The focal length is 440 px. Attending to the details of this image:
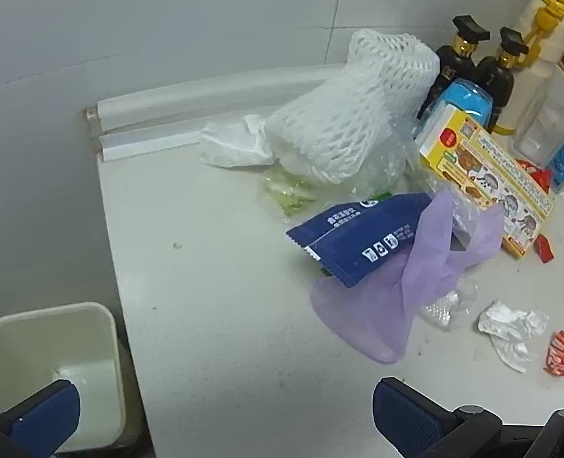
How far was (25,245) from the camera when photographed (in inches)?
21.41

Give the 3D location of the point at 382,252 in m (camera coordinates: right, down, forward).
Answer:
(0.068, 0.015, 0.300)

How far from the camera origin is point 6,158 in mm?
422

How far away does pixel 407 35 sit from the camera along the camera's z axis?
0.468 m

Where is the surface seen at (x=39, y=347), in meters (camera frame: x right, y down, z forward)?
(-0.415, 0.200, 0.678)

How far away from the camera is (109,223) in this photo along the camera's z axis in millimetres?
407

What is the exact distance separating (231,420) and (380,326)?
14.6 centimetres

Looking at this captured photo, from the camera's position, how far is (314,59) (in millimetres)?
476

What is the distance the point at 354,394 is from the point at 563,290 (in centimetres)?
29.0

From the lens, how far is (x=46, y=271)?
2.001ft

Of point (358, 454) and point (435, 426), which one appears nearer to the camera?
point (435, 426)

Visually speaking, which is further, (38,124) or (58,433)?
(38,124)

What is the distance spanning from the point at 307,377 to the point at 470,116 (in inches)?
11.65

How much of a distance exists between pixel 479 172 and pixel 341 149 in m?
0.165

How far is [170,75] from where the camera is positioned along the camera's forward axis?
0.427 meters

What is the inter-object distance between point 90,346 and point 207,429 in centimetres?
48.4

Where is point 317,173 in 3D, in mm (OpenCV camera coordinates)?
(29, -46, 367)

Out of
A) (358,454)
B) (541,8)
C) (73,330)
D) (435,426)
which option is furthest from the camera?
(73,330)

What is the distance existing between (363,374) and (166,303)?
0.177 metres

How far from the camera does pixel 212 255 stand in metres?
0.404

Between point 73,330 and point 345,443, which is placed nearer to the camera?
point 345,443

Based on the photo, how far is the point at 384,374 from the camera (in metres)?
0.364

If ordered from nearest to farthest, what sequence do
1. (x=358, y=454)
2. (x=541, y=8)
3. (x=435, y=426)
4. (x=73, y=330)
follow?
(x=435, y=426) → (x=358, y=454) → (x=541, y=8) → (x=73, y=330)
